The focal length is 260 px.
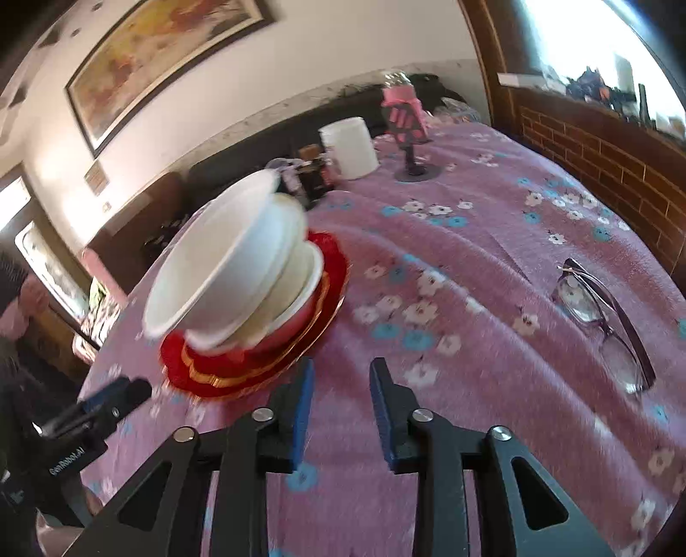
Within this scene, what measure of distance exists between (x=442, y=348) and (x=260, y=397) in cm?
14.8

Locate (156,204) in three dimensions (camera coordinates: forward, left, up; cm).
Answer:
(135.3, 119.4, 60.2)

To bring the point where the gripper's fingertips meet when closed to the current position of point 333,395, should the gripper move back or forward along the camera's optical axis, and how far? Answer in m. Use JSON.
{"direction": "forward", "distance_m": 0.054}

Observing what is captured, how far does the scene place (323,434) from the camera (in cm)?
16.4

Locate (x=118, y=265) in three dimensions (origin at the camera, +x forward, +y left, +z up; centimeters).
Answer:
(106.7, 120.9, 16.9)

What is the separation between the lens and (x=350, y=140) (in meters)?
0.405

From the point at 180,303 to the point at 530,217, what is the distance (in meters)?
0.373

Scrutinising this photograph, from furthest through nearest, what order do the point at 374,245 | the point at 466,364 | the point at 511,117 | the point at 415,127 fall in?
the point at 511,117 > the point at 415,127 > the point at 374,245 > the point at 466,364

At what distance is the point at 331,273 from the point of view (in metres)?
0.220

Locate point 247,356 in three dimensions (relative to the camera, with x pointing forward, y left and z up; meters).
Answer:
(0.212, 0.078, -0.051)

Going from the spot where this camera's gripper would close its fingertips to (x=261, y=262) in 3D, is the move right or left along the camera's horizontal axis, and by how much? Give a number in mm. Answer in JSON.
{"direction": "left", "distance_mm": 47}

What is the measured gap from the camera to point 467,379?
156 millimetres

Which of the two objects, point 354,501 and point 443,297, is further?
point 443,297

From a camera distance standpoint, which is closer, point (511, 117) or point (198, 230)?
point (198, 230)

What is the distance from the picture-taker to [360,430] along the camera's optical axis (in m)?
0.158

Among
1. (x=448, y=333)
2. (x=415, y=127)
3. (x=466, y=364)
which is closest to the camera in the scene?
(x=466, y=364)

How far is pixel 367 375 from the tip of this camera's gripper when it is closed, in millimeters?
64

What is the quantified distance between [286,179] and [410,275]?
0.358m

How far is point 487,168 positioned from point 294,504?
47.0cm

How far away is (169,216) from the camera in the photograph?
4.753 feet

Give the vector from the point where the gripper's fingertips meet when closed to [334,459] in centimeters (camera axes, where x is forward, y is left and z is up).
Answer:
(2.0, 0.4, -7.0)

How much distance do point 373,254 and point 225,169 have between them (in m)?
1.585

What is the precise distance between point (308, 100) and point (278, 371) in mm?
1753

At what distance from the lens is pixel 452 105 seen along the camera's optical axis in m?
0.910

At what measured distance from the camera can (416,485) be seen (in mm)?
121

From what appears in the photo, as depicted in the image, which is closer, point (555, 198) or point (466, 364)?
point (466, 364)

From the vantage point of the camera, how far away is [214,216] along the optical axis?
0.223 meters
